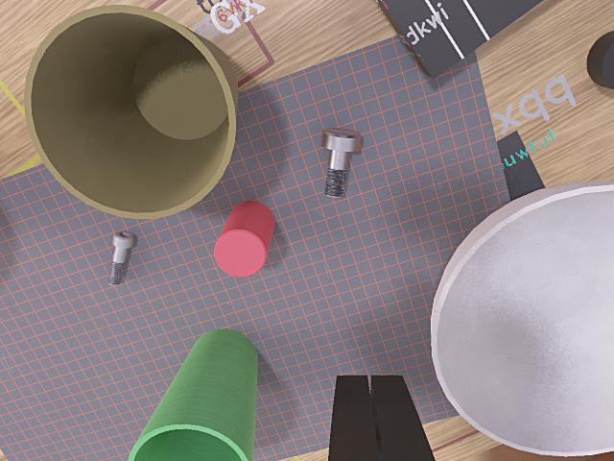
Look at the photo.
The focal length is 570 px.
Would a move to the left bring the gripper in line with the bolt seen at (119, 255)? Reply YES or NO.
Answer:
YES.
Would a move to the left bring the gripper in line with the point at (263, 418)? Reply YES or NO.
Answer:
YES.
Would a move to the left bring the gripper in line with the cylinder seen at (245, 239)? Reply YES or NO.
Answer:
YES.
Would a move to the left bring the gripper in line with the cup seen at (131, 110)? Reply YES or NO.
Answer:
YES.
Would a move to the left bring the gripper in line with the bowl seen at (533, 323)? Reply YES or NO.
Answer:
NO.
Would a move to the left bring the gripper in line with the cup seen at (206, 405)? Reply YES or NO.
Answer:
YES.
